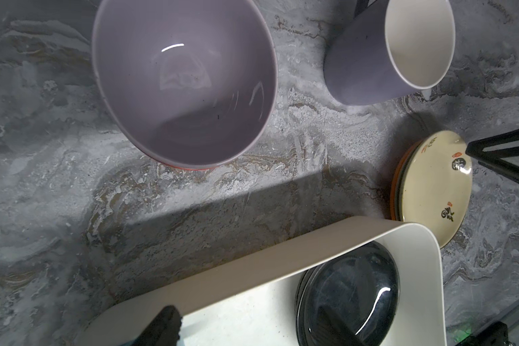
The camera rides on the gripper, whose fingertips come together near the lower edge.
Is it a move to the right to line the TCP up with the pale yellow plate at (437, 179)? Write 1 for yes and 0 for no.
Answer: 1
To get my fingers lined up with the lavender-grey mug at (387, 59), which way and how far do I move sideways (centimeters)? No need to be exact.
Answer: Right by 12 centimeters
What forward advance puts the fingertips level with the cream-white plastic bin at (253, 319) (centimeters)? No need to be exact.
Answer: 11 centimeters
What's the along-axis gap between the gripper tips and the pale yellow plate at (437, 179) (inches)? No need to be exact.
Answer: 9 inches
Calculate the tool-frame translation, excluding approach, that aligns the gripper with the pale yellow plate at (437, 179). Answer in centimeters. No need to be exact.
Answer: Right by 27 centimeters, down by 5 centimeters
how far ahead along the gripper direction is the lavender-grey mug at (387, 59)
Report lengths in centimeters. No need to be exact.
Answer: 15 centimeters
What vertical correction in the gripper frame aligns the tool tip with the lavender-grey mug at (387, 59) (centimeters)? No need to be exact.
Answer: Up by 9 centimeters
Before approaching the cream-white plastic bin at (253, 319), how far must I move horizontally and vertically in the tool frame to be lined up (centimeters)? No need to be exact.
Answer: Right by 1 centimeter, down by 15 centimeters
